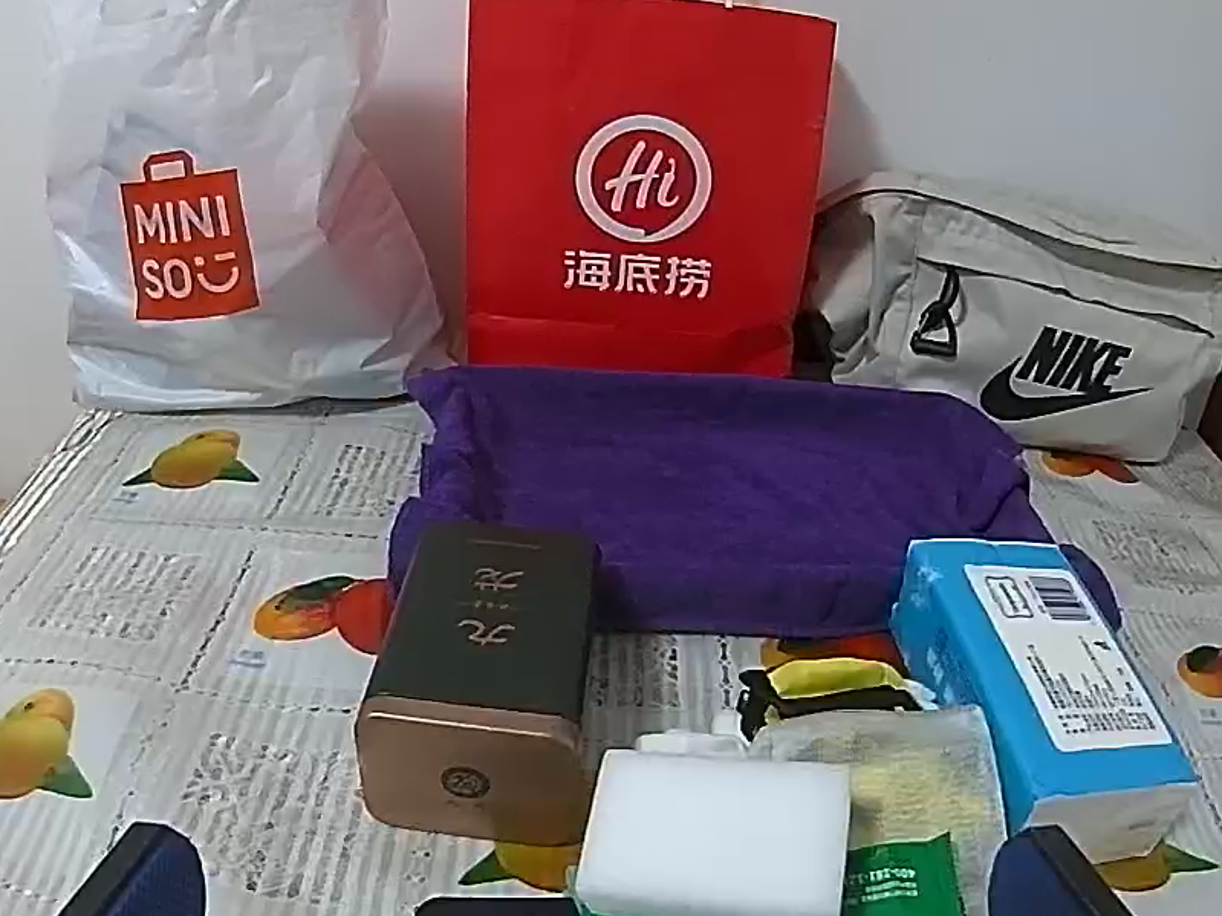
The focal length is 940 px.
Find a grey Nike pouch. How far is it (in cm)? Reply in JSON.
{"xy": [1027, 326], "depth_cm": 59.3}
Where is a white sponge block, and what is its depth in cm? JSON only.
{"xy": [715, 840], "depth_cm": 27.4}
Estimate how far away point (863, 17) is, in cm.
60.1
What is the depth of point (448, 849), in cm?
34.3
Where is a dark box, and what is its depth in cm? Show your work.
Pixel: (476, 693)
Opposite edges: (373, 674), (585, 690)
Apparent span = √((585 - 373)² + (690 - 674)²) = 213 px
Actual span ≈ 7.6 cm
Distance = focal length · actual span / apparent span = 940 · 7.6 / 213 = 33.5 cm
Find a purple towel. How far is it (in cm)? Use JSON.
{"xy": [737, 480], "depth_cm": 56.1}
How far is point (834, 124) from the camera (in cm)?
65.2
